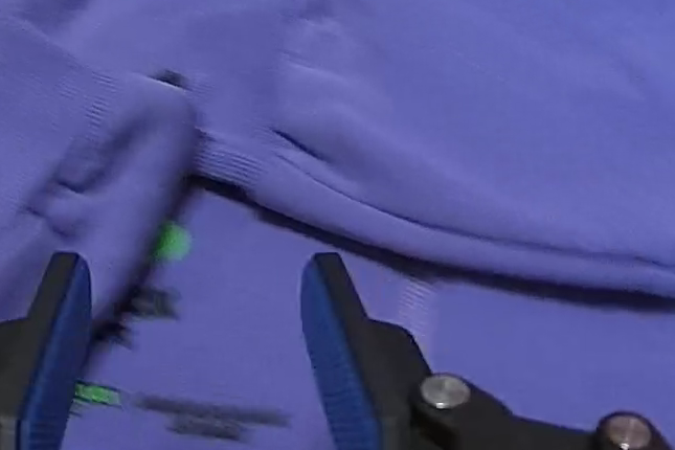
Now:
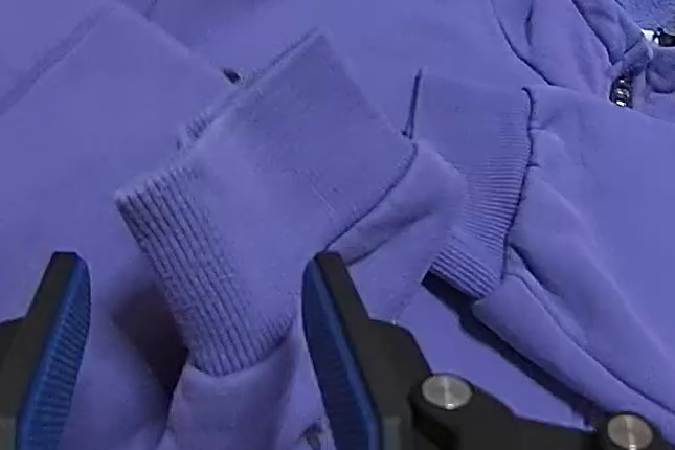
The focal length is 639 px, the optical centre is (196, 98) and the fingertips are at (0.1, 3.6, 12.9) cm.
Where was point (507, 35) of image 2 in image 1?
out of view
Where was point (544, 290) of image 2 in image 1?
[314, 160]
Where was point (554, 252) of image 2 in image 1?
[313, 124]
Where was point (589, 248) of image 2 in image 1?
[354, 109]
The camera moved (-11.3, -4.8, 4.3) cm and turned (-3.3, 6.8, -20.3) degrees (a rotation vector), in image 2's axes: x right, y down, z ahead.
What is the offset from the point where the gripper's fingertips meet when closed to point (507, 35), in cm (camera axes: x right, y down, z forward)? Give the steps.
In image 1: out of view, so can't triangulate
Depth ≈ 26.8 cm
Right of the camera ≈ 14.3 cm
Down from the camera ≈ -2.9 cm
From the fingertips = (right, down, depth) - fingertips = (14.3, -2.9, 26.8) - (0.1, 3.6, 12.9) = (14.2, -6.5, 13.9) cm
Between the fingers? no
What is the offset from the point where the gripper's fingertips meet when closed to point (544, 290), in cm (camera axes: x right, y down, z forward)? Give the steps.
In image 1: (314, 160)
Lens distortion: too large to triangulate
Depth ≈ 19.0 cm
Right of the camera ≈ 12.0 cm
Down from the camera ≈ 6.6 cm
From the fingertips = (right, down, depth) - fingertips = (12.0, 6.6, 19.0) - (0.1, 3.6, 12.9) = (11.9, 3.0, 6.1) cm
Between the fingers? no
